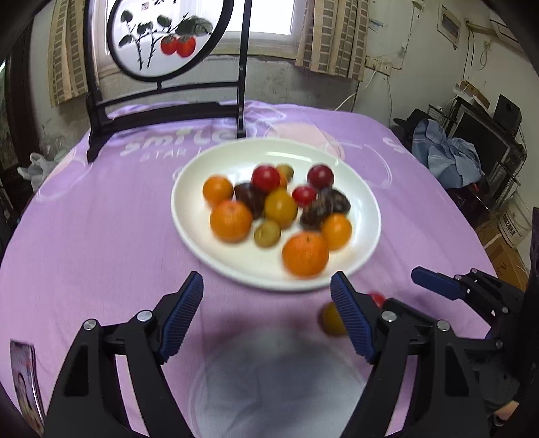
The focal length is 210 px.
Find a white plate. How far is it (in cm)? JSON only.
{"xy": [251, 265], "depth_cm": 19.9}
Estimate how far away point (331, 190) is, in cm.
25.3
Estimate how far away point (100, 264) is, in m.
0.179
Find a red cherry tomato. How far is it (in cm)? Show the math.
Pixel: (320, 175)
Edges: (317, 164), (322, 188)
Apparent span = √((322 − 317)² + (188 − 164)²) = 25 px
True span ≈ 3.3 cm
Depth = focal length × true span ÷ apparent span = 210 × 3.3 ÷ 25 = 27.7 cm
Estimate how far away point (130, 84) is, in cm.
70.2
